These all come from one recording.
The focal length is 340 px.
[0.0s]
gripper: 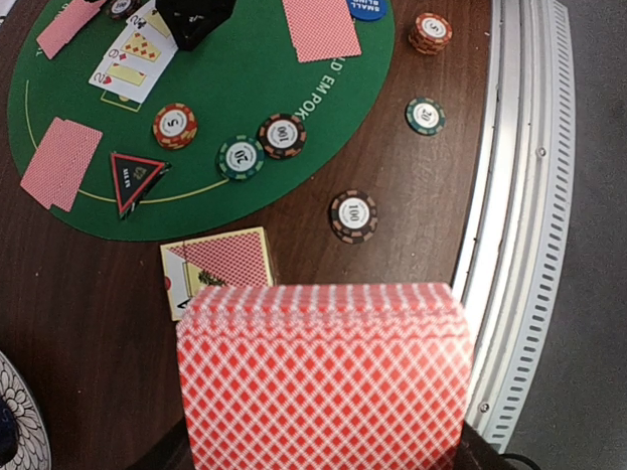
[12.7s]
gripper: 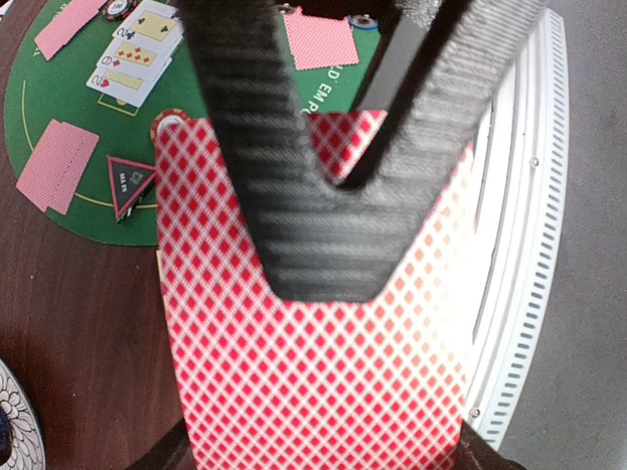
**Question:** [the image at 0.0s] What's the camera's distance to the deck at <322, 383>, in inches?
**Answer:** 2.5

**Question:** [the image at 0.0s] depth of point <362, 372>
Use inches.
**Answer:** 2.5

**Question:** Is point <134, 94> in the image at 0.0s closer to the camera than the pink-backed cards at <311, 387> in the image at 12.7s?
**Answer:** No.

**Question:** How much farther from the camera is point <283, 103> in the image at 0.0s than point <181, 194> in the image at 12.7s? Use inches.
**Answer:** 9.3

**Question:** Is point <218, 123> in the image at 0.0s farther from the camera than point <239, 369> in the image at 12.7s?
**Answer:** Yes.

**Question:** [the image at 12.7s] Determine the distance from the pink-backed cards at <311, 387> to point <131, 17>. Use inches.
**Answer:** 17.0

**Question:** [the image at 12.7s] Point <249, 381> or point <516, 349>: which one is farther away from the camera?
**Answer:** point <516, 349>

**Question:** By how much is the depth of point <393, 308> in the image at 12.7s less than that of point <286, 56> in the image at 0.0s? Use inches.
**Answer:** 9.5

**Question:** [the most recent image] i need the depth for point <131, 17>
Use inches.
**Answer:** 11.9

